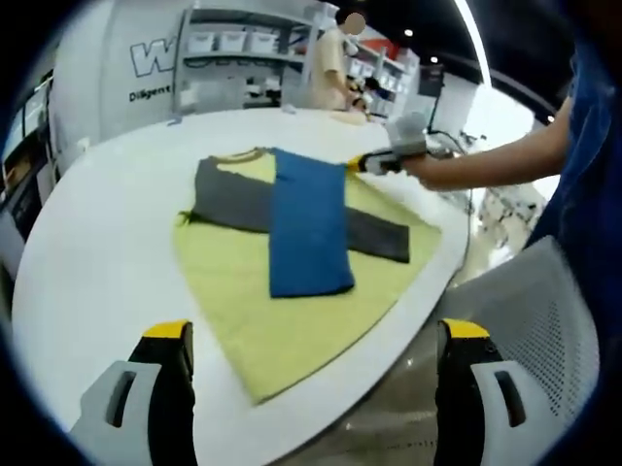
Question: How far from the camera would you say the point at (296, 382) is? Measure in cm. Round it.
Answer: 14 cm

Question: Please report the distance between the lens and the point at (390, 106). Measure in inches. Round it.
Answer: 139 in

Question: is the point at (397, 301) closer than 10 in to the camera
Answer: yes

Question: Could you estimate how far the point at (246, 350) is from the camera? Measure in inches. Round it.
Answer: 6 in

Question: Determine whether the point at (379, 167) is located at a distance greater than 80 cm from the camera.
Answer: no

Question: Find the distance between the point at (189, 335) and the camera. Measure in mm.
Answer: 89 mm

